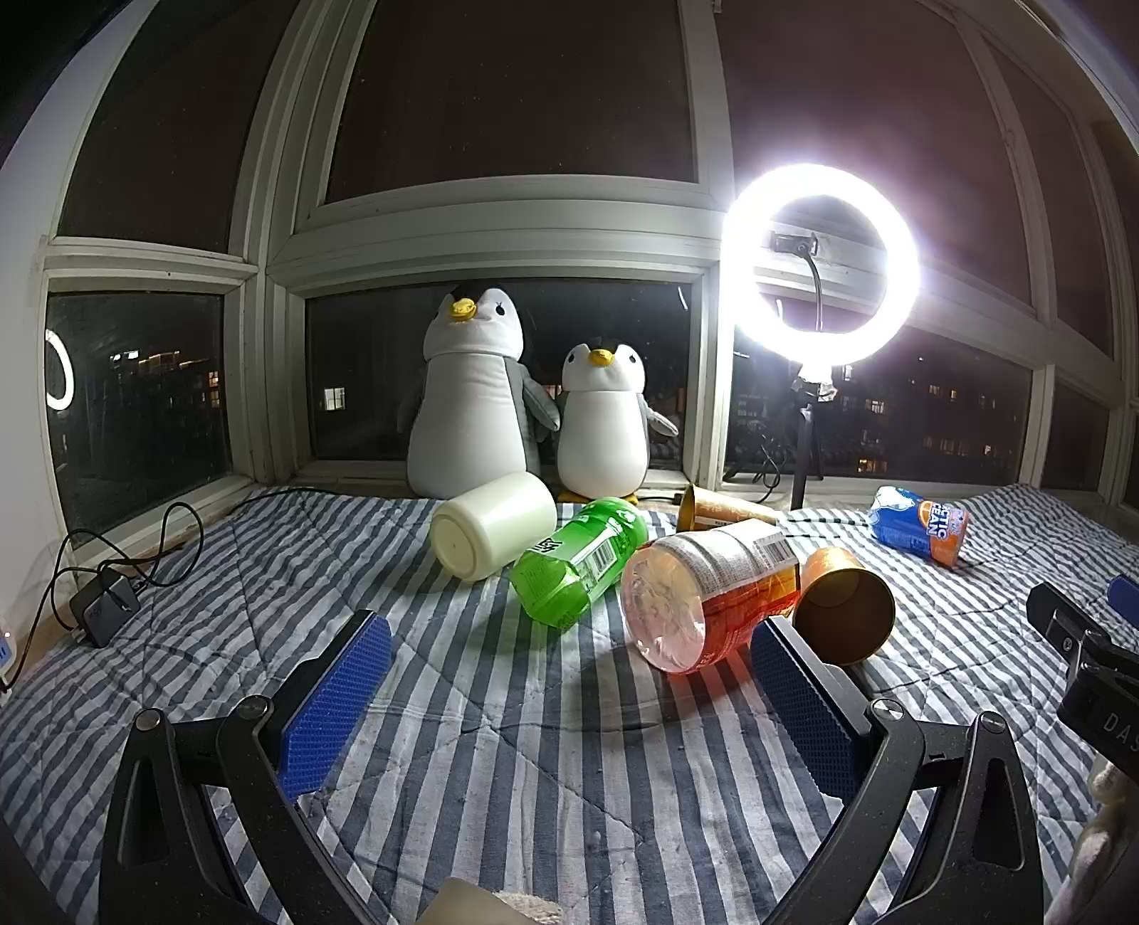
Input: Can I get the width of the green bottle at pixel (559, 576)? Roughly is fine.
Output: 2 inches.
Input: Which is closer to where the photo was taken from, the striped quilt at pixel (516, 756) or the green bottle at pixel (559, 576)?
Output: The striped quilt.
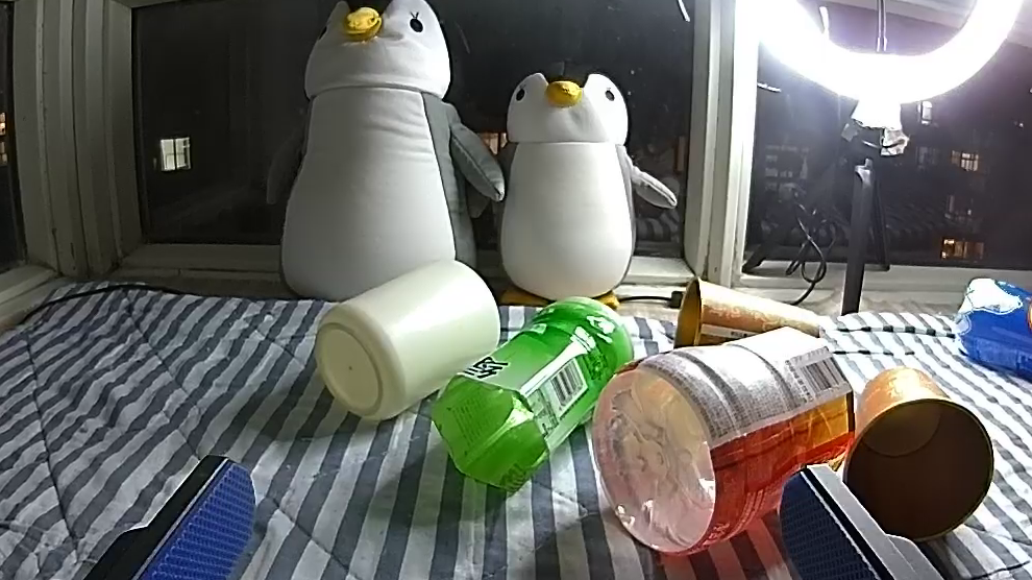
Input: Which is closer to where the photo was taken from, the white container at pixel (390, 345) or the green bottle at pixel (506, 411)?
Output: The green bottle.
